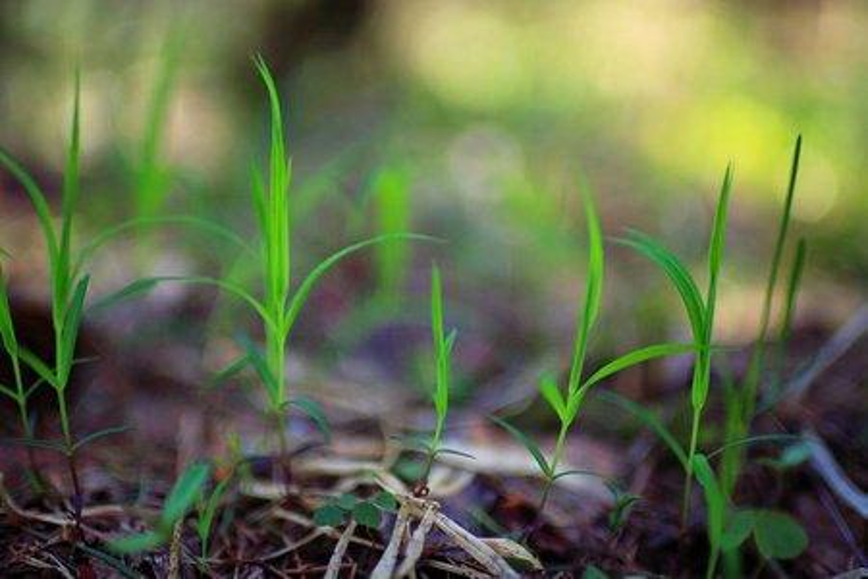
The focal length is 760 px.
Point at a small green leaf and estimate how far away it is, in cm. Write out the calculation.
Position in the image: (710, 498)
Endpoints: (701, 454), (718, 545)
Apparent size = √((718 − 701)² + (545 − 454)²) = 93 px
Physical size ≈ 2.6 cm
Depth = focal length × physical size / apparent size = 760 × 2.6 / 93 = 21.2 cm
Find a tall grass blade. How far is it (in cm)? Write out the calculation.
Position in the image: (68, 215)
Endpoints: (58, 330), (80, 72)
Apparent size = √((80 − 58)² + (330 − 72)²) = 259 px
Physical size ≈ 7.7 cm
Depth = focal length × physical size / apparent size = 760 × 7.7 / 259 = 22.6 cm
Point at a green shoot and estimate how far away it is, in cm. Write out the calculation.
Position in the image: (695, 313)
Endpoints: (683, 522), (730, 166)
Apparent size = √((730 − 683)² + (522 − 166)²) = 359 px
Physical size ≈ 10.5 cm
Depth = focal length × physical size / apparent size = 760 × 10.5 / 359 = 22.2 cm
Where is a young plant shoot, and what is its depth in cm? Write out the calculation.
Position in the image: (577, 361)
Endpoints: (535, 523), (589, 192)
Apparent size = √((589 − 535)² + (523 − 192)²) = 335 px
Physical size ≈ 10.0 cm
Depth = focal length × physical size / apparent size = 760 × 10.0 / 335 = 22.7 cm
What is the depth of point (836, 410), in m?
0.315
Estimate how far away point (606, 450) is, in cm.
31.2
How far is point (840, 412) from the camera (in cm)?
31.4
